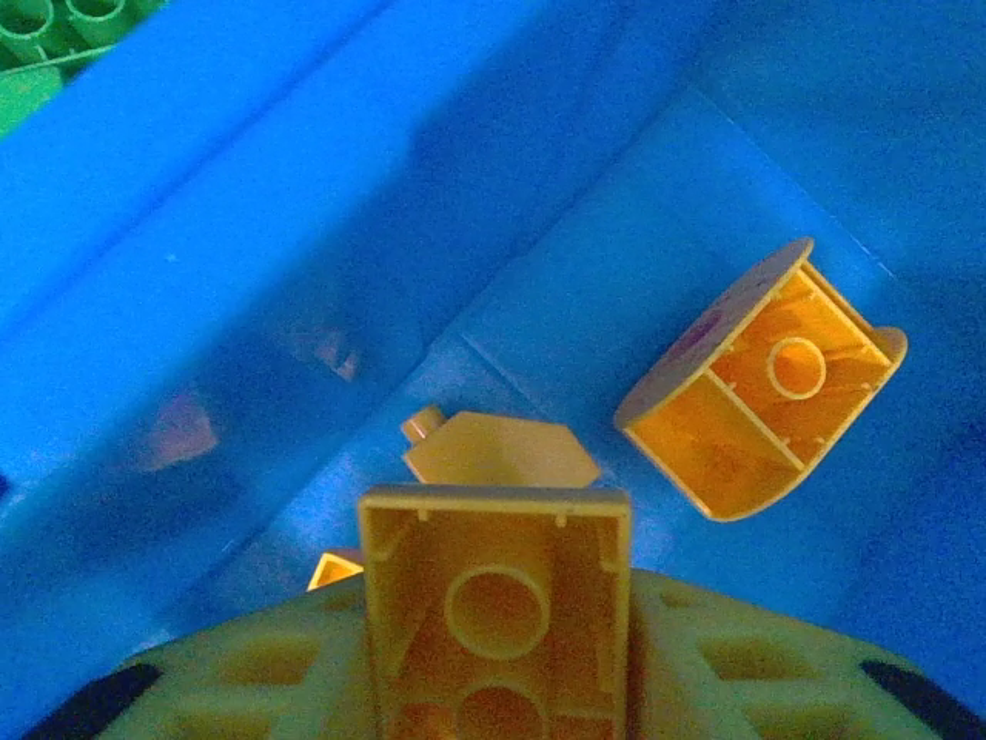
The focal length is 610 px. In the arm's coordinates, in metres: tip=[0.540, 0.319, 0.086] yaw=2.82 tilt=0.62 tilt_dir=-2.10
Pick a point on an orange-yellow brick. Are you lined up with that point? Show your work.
Orange-yellow brick: pixel (496, 602)
Where the gripper would land if it went straight down: (504, 600)
Gap right in the image ≈ -0.003 m
Gap up in the image ≈ 0.002 m
Image right, in the arm's axes = (cos(yaw), sin(yaw)) = (cos(2.82), sin(2.82)) = (-0.949, 0.316)
Image up, in the arm's axes = (-sin(yaw), cos(yaw)) = (-0.316, -0.949)
Move = gap right * image right + gap up * image up = -0.003 * (-0.949, 0.316) + 0.002 * (-0.316, -0.949) = (0.002, -0.003) m
Target = tip + move = (0.540, 0.319) + (0.002, -0.003) = (0.542, 0.316) m
Distance to move = sqrt(0.002^2 + (-0.003)^2) = 0.004 m
Lined up (within 0.02 m)? 0.004 < 0.02, so yes
